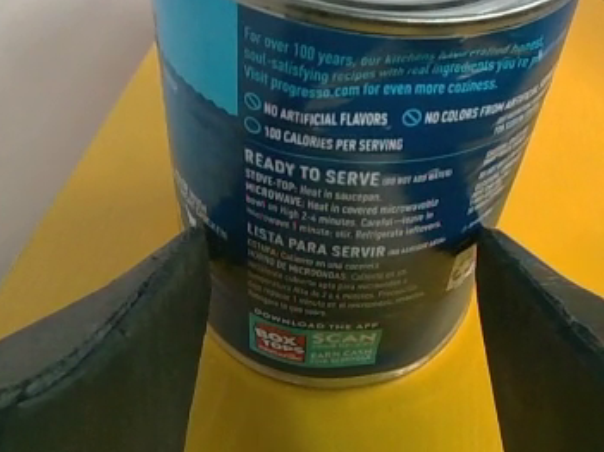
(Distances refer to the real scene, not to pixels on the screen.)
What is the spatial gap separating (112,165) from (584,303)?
0.552 feet

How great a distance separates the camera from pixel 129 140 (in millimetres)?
236

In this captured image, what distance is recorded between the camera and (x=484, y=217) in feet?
0.454

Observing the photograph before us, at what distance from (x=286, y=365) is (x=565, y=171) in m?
0.131

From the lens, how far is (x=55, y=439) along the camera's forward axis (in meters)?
0.076

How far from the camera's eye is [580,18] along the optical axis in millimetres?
304

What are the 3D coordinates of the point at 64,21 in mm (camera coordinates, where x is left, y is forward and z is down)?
(164, 464, -142)

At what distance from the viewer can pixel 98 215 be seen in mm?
212

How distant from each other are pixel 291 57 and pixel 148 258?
5.0 cm

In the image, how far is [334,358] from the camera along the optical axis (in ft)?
0.520

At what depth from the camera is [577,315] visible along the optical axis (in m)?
0.094

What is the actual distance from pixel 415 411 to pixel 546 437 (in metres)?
0.073

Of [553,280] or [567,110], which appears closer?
[553,280]

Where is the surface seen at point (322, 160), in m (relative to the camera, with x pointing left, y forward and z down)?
(-0.004, 0.114, -0.011)

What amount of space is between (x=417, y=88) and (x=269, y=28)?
0.025 meters

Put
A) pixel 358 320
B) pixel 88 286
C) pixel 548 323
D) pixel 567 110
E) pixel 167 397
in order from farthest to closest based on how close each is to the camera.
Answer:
pixel 567 110, pixel 88 286, pixel 358 320, pixel 167 397, pixel 548 323

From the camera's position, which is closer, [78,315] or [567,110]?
[78,315]

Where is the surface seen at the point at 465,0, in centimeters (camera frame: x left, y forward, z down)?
(-2.6, 10.2, -3.6)

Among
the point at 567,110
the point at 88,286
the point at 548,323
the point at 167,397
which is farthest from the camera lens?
the point at 567,110

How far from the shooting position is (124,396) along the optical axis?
98 mm

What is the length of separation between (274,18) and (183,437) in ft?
0.261

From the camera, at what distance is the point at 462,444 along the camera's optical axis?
165 mm
